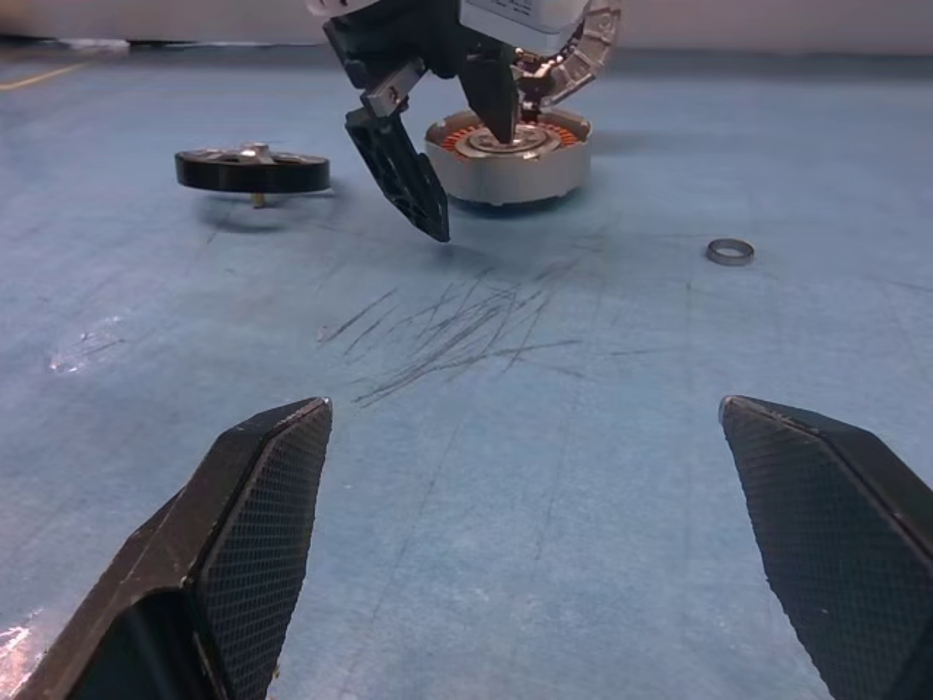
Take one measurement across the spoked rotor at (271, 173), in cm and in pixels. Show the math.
Real span ≈ 8.4 cm
Opposite edges: (180, 183), (329, 167)
Span in pixels = sqrt((329 - 180)^2 + (183 - 167)^2) = 150 px
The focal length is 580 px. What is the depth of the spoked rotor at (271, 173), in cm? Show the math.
Depth = focal length * real span / span in pixels = 580 * 8.4 / 150 = 32.5 cm
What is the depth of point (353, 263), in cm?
30.0
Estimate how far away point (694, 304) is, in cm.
25.4
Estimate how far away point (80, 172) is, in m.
0.430
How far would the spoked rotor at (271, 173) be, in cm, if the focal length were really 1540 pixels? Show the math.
Depth = focal length * real span / span in pixels = 1540 * 8.4 / 150 = 86.2 cm
